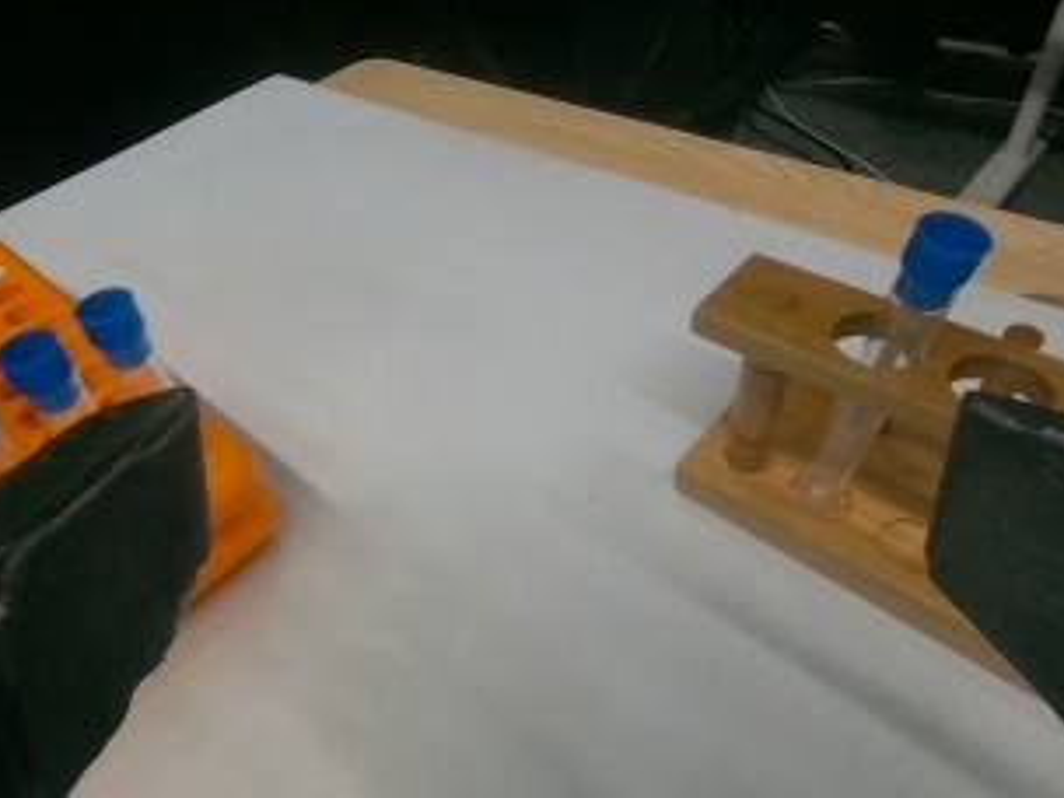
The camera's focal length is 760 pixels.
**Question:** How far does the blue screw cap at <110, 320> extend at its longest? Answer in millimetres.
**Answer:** 23

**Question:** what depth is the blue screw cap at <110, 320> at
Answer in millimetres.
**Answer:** 203

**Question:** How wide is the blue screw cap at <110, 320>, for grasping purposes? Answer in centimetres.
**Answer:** 1.4

